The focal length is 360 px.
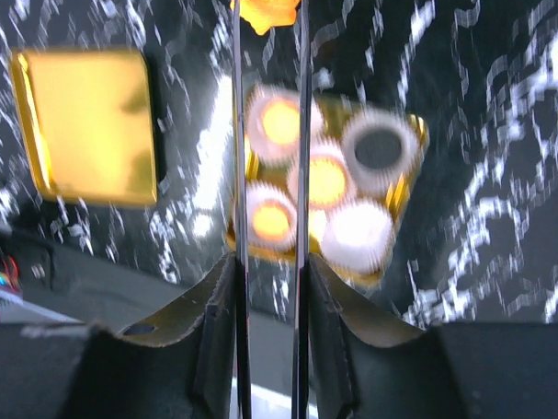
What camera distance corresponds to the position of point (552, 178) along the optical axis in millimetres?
352

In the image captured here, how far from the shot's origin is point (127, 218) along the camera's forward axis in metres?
0.46

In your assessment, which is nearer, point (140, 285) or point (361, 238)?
point (361, 238)

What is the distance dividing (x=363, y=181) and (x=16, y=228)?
0.48 metres

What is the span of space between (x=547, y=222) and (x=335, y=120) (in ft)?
0.80

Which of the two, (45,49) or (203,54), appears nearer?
(203,54)

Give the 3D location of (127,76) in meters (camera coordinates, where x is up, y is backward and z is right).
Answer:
(0.148, -0.401, -0.170)

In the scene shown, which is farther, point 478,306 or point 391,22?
point 478,306

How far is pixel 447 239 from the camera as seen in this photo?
0.39 m

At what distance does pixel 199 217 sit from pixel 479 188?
1.028 feet

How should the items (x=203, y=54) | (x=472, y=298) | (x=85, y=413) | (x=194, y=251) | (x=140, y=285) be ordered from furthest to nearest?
(x=140, y=285)
(x=194, y=251)
(x=472, y=298)
(x=203, y=54)
(x=85, y=413)

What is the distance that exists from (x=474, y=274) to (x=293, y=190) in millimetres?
223

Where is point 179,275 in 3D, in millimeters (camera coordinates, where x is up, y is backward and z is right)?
(-88, -476, -132)

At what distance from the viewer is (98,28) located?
39.3 cm

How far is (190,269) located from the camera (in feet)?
1.54

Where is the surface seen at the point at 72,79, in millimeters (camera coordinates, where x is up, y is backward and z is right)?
(151, -416, -242)

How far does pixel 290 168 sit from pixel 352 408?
319 millimetres

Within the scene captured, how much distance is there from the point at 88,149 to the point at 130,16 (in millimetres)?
164

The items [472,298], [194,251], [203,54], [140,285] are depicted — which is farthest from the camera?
[140,285]

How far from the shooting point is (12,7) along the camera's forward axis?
0.41 meters

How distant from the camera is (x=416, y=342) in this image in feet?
0.12

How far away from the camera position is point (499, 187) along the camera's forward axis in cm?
36.4

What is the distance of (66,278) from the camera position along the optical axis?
0.51m
